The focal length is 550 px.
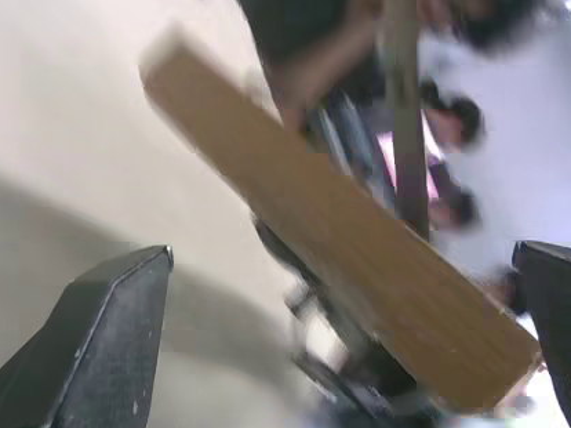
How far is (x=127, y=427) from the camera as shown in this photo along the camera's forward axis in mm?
75

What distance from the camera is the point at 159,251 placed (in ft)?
0.311

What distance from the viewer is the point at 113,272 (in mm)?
79

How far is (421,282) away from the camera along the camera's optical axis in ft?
0.391

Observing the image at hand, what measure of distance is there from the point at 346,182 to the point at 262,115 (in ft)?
0.119

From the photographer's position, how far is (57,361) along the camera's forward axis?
6.2 cm

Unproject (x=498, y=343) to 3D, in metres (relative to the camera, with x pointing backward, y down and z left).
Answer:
(-0.106, 0.025, -0.042)

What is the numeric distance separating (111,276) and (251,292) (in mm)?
296

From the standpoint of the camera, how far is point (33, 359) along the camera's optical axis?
2.47 inches

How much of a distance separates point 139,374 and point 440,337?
0.061 m

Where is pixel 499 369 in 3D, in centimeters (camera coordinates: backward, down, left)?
(-10.5, 3.0, -4.2)

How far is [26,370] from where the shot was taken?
0.061 m

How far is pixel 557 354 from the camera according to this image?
0.287 feet

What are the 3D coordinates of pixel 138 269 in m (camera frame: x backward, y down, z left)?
(-0.083, 0.009, 0.022)

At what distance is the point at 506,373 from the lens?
10.3cm
